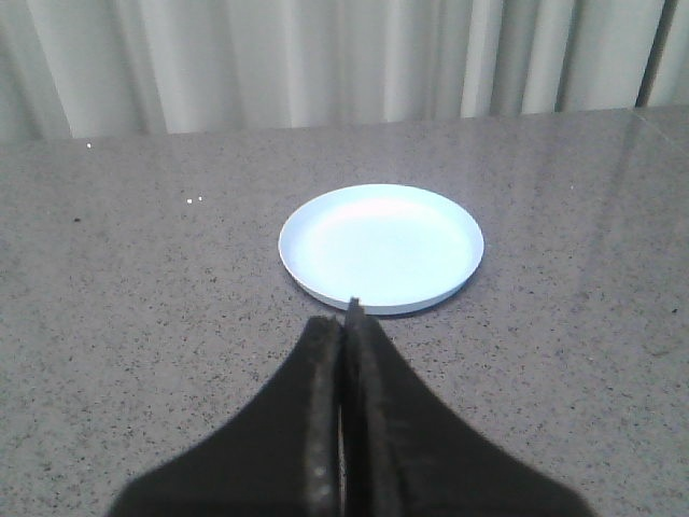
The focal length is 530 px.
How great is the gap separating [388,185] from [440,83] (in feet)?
0.81

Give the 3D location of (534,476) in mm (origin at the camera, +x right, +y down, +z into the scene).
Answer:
(22, 29, 63)

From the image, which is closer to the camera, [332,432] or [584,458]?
[332,432]

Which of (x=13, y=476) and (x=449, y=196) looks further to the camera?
(x=449, y=196)

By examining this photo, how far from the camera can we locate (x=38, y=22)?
2.089 feet

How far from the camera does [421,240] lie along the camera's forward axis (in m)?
0.51

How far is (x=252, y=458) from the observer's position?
6.5cm

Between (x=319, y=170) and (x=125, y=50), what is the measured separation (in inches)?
11.83

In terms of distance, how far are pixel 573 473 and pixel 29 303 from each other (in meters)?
0.44

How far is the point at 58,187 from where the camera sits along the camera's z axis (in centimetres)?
62.5

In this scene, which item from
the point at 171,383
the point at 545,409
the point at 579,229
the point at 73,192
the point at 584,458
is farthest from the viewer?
the point at 73,192

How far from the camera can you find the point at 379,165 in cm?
63.6

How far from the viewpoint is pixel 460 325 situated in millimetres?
417

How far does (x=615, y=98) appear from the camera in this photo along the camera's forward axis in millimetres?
748

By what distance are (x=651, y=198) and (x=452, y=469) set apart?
0.58 metres

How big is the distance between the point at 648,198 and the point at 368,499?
1.875 feet

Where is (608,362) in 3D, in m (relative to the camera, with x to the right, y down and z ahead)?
(0.188, 0.091, 0.379)

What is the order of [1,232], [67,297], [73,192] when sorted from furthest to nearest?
[73,192], [1,232], [67,297]

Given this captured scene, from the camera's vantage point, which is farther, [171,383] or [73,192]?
[73,192]

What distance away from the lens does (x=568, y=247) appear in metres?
0.49

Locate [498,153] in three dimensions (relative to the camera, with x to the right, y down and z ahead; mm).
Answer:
(188, -99, 648)

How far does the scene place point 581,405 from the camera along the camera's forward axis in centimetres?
35.2

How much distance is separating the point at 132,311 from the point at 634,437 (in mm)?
382
